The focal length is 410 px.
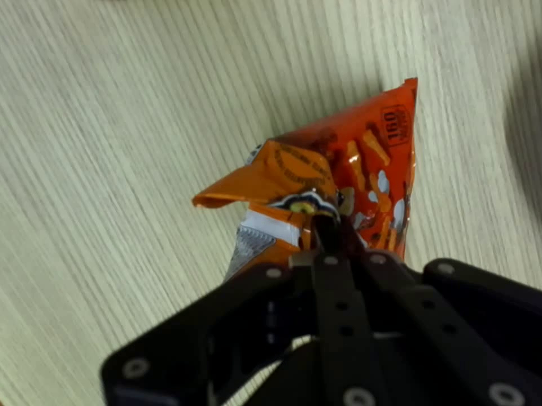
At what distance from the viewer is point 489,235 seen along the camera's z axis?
245 millimetres

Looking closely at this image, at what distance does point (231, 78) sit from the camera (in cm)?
21.2

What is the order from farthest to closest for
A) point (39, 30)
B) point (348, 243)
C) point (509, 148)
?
1. point (509, 148)
2. point (39, 30)
3. point (348, 243)

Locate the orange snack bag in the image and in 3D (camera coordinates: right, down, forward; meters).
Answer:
[311,175], at (0.015, -0.010, 0.157)

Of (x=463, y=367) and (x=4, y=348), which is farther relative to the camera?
(x=4, y=348)

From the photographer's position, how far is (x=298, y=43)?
20.6cm

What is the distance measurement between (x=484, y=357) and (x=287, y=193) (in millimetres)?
92

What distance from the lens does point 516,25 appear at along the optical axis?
8.08 inches

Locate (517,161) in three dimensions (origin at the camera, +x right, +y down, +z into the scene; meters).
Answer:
(0.134, -0.023, 0.230)

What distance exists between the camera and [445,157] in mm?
228

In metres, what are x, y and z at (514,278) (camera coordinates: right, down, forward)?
(0.146, 0.045, 0.255)

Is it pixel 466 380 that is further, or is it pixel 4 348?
pixel 4 348

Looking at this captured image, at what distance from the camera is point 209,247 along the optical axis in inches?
9.66

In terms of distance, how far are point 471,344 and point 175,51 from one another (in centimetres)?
18.4

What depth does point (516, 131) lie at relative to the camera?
22.4cm

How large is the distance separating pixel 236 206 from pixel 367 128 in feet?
0.31

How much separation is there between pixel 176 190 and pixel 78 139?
0.06 metres

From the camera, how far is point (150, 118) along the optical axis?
0.715 ft
